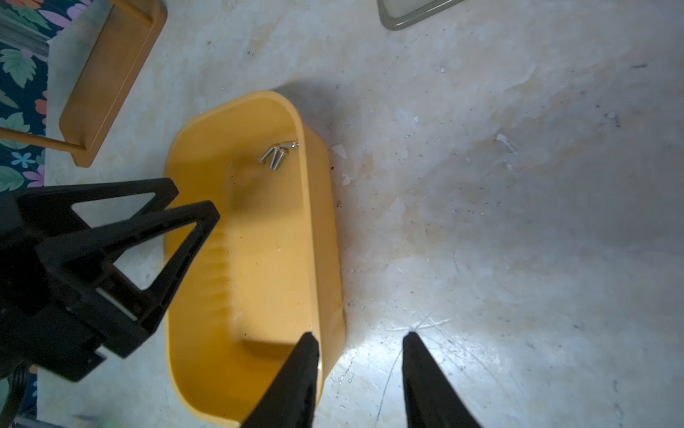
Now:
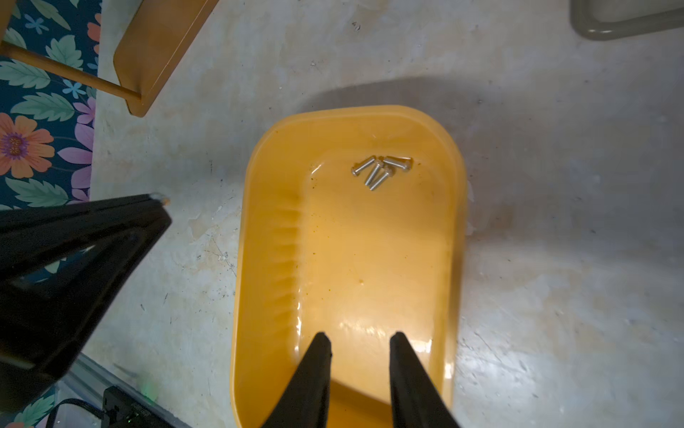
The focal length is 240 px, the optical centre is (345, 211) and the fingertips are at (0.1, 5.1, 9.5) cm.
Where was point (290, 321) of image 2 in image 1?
[228, 302]
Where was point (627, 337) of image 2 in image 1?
[456, 223]
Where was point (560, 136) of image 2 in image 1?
[389, 96]
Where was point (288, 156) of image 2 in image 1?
[202, 157]
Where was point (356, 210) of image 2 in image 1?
[267, 191]
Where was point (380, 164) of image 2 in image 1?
[278, 148]
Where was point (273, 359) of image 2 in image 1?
[211, 334]
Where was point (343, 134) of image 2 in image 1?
[239, 128]
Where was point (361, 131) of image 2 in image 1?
[252, 123]
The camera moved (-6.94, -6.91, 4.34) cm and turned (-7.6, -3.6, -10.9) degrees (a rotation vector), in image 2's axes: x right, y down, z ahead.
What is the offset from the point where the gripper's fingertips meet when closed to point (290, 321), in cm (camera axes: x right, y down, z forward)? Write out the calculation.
In image 1: (228, 302)
Lens distortion: small
With the camera's turn undone = (228, 302) rotated by (7.6, 3.6, 10.9) degrees = (238, 245)
Disparity in y = 245 - 321 = -76 px
Pixels from centre = 245 - 211 = 34 px
Depth = (focal length × move down - pixels from centre × move ahead) / disparity = (240 × (-6.91) - 34 × 4.34) / (-76) = (-1658.4 - 147.56) / (-76) = -1805.96 / (-76) = 23.8 cm
Right of the camera ≈ -5.4 cm
Down from the camera ≈ 10.2 cm
Offset = (right, down, depth) - fingertips = (-5.4, 10.2, 23.8) - (0.1, 5.1, 9.5) = (-5.5, 5.1, 14.3) cm
Between the fingers? no
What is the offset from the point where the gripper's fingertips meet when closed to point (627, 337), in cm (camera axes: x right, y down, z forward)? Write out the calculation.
In image 1: (456, 223)
Lens distortion: small
With the camera's turn undone = (456, 223) rotated by (7.6, 3.6, 10.9) degrees = (473, 214)
Disparity in x = 473 - 627 = -154 px
Pixels from centre = 473 - 345 = 128 px
Depth = (focal length × move right - pixels from centre × move ahead) / disparity = (240 × (-6.94) - 128 × 4.34) / (-154) = (-1665.6 - 555.52) / (-154) = -2221.12 / (-154) = 14.4 cm
Right of the camera ≈ 17.0 cm
Down from the camera ≈ 7.2 cm
Offset = (right, down, depth) - fingertips = (17.0, 7.2, 14.4) - (0.1, 5.1, 9.5) = (16.9, 2.1, 4.9) cm
Between the fingers? no
